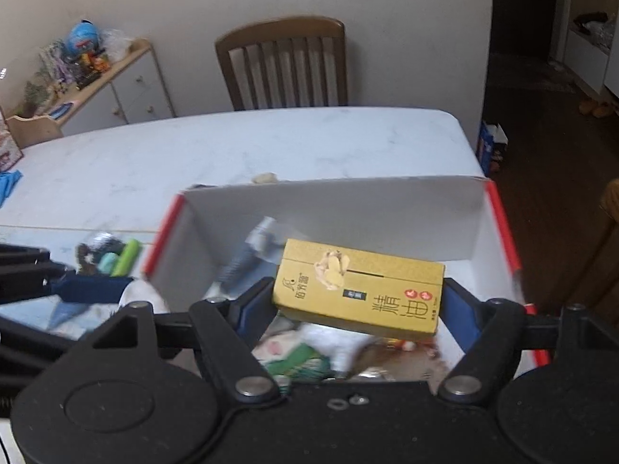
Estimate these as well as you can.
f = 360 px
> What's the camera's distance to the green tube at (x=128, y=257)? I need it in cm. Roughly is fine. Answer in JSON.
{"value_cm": 37}
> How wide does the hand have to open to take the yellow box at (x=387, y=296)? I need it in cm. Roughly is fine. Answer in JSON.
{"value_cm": 3}
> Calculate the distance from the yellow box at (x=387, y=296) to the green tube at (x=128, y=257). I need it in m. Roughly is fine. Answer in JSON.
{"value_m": 0.38}
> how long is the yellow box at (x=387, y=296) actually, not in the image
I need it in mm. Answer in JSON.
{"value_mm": 63}
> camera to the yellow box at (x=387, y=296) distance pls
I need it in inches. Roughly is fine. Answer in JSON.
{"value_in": 5}
